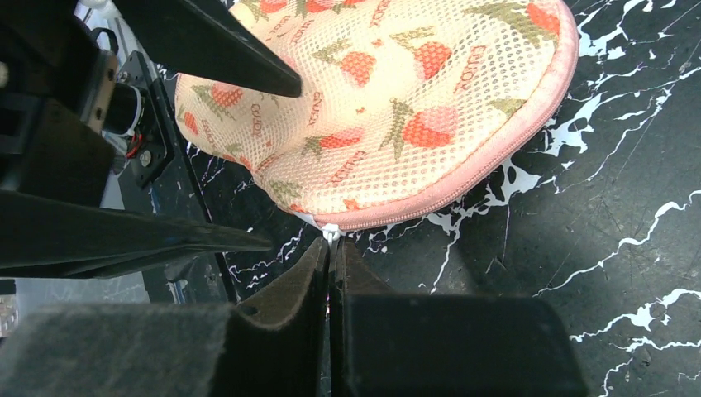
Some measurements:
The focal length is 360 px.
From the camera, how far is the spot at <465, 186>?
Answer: 124 millimetres.
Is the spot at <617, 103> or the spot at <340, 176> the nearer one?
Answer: The spot at <340, 176>.
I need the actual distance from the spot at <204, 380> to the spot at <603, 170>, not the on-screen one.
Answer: 214 millimetres.
